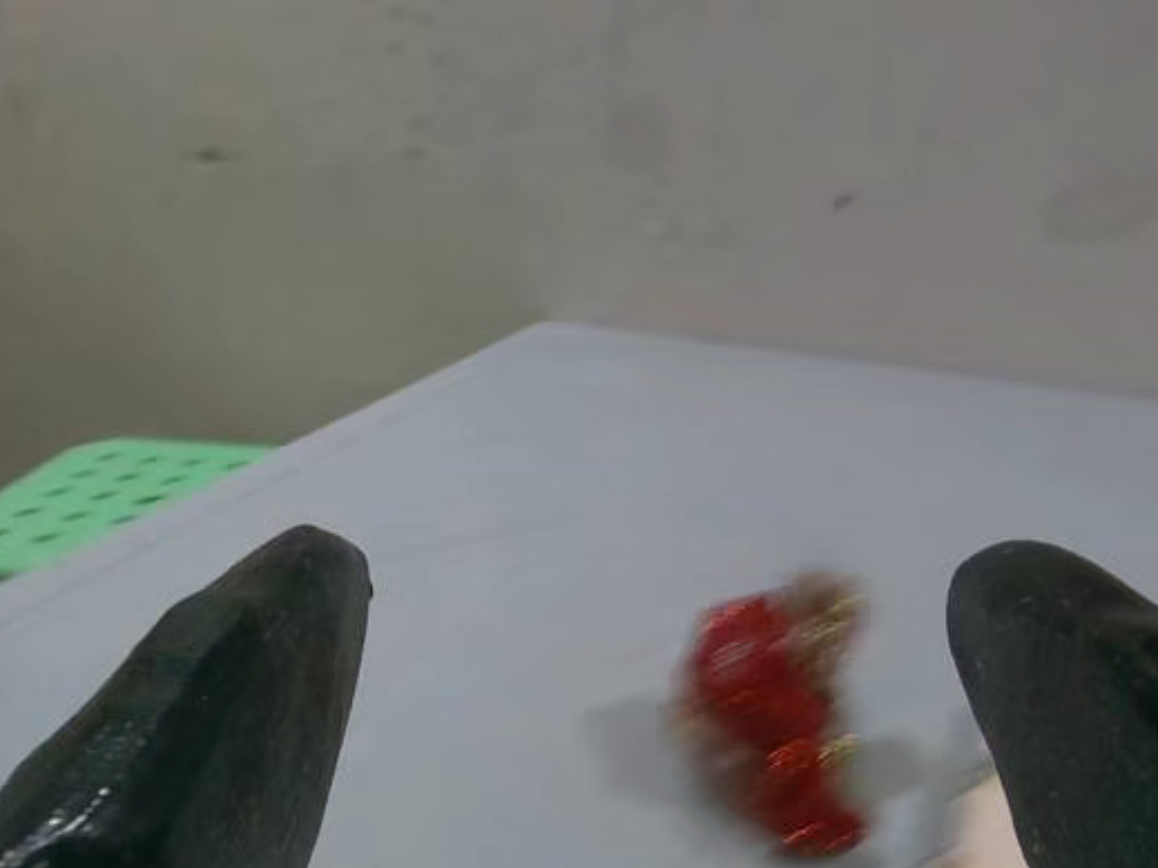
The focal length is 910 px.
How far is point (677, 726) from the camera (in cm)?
28.2
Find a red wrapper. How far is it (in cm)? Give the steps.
Position in the image: (775, 717)
Endpoints: (767, 593), (775, 852)
Span in pixels = sqrt((775 - 767)**2 + (852 - 593)**2) = 259 px
Real span ~ 6.9 cm
Distance from the camera = focal length * real span / span in pixels = 910 * 6.9 / 259 = 24.2 cm
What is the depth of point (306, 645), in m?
0.081
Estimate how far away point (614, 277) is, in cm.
82.0
